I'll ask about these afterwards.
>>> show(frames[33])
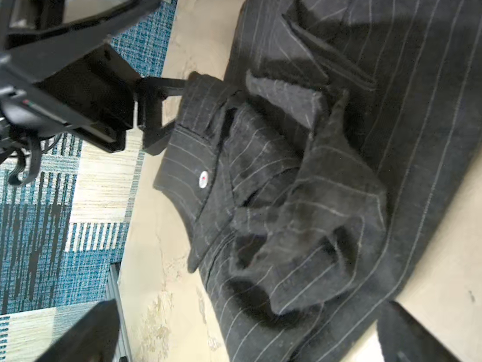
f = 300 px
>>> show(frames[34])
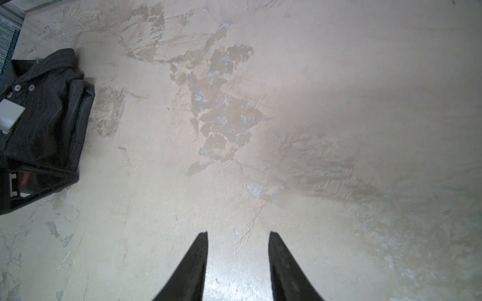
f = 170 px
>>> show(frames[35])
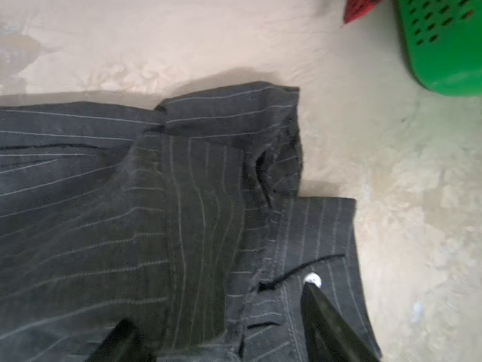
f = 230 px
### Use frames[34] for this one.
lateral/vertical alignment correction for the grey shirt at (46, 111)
Left by 12.7 in / up by 0.4 in

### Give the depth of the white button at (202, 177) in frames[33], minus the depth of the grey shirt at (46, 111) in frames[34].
-2.6 in

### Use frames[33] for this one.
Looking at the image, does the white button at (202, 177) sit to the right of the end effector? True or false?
False

